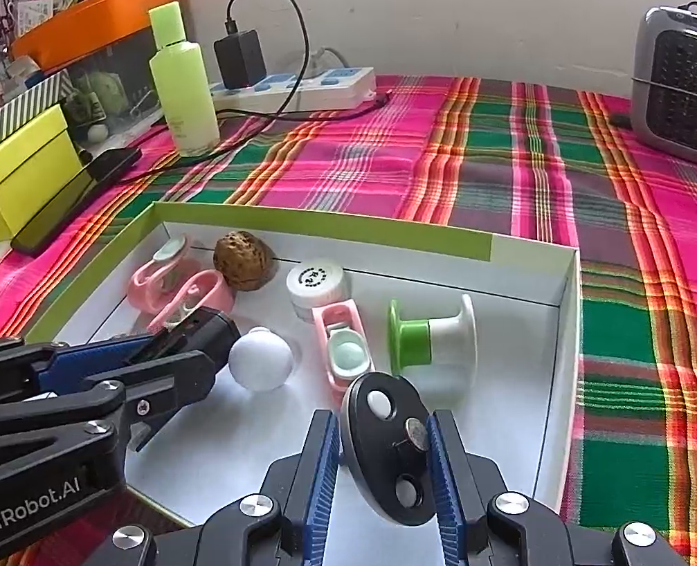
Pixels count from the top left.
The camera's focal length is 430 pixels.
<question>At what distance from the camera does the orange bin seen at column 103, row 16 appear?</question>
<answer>Around 41 cm.</answer>
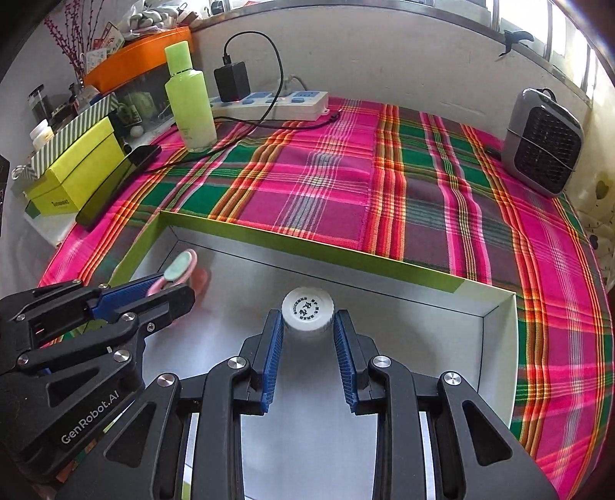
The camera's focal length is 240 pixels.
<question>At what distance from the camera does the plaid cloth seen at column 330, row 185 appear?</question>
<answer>Around 20 cm.</answer>
